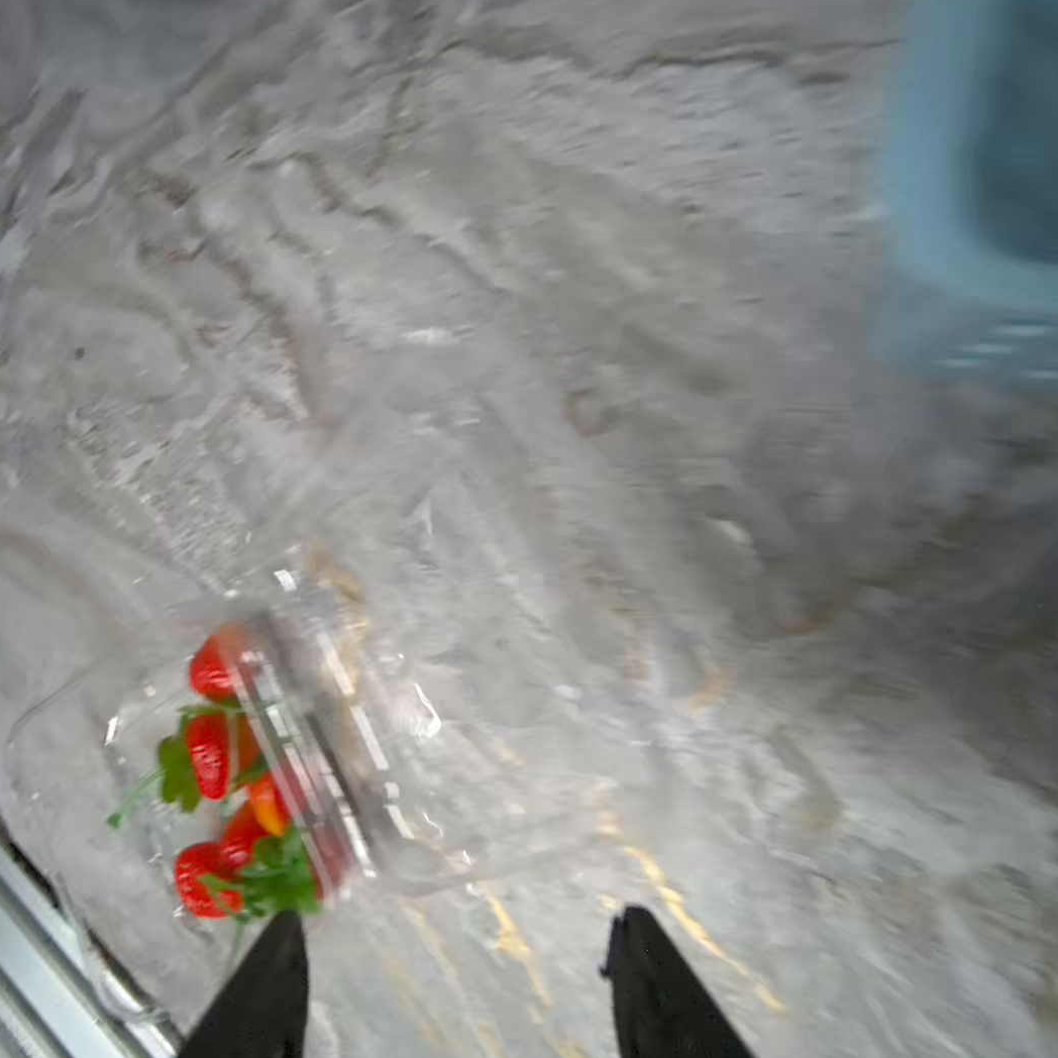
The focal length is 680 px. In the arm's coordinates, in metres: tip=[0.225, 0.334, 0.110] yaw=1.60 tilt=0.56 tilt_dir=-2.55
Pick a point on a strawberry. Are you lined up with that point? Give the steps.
Strawberry: pixel (222, 744)
Where the gripper would land: (590, 764)
Offset right in the picture ≈ -0.111 m
Offset up in the picture ≈ 0.000 m
Picture right, in the arm's axes = (cos(yaw), sin(yaw)) = (cos(1.60), sin(1.60)) = (-0.029, 1.000)
Picture up, in the arm's axes = (-sin(yaw), cos(yaw)) = (-1.000, -0.029)
Move = offset right × picture right + offset up × picture up = -0.111 × (-0.029, 1.000) + 0.000 × (-1.000, -0.029) = (0.003, -0.111) m
Goal = tip + move = (0.225, 0.334) + (0.003, -0.111) = (0.228, 0.223) m
Length of the move = √(0.003² + (-0.111)²) = 0.111 m
Lined up (within 0.02 m)? 0.111 ≥ 0.02, so no
